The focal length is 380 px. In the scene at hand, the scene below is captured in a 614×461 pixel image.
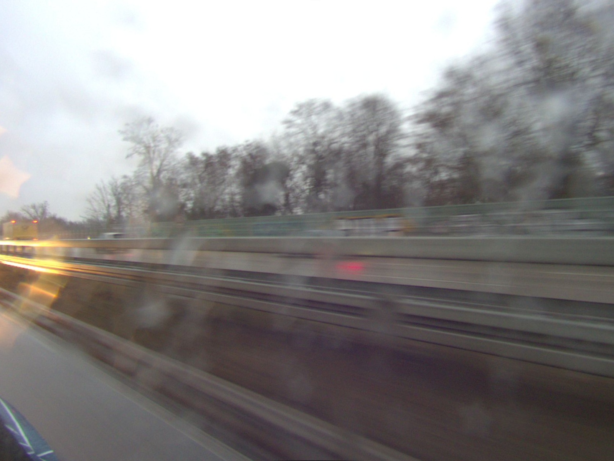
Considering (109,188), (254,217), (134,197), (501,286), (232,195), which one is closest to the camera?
(501,286)

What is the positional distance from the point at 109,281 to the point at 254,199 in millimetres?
26846

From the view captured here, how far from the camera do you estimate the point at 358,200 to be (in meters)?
25.0

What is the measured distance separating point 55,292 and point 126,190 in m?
41.5

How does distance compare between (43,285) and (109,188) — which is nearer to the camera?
(43,285)

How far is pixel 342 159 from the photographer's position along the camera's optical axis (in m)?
27.3

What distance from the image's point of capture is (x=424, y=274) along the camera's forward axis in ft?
10.4

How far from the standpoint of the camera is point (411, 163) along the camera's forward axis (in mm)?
20592

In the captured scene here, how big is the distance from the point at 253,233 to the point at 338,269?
2616 centimetres

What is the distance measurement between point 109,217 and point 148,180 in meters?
20.3

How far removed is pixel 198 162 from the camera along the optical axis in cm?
4088

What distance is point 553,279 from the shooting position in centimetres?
255

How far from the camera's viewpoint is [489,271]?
2976 mm

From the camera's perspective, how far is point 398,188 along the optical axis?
85.3 ft

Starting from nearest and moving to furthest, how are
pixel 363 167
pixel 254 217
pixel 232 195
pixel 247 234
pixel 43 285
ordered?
pixel 43 285
pixel 363 167
pixel 247 234
pixel 254 217
pixel 232 195

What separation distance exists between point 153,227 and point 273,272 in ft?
105

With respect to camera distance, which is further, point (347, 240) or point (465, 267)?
point (347, 240)

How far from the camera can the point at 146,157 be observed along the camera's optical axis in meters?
46.3

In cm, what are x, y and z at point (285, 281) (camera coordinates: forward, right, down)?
(1067, -59, 137)

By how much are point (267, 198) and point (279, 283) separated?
76.2 feet

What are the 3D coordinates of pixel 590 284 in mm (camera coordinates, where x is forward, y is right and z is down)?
(2514, 1900, 353)

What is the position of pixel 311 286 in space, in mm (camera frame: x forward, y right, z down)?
(9606, 121, 1360)

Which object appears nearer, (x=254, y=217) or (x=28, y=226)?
(x=254, y=217)
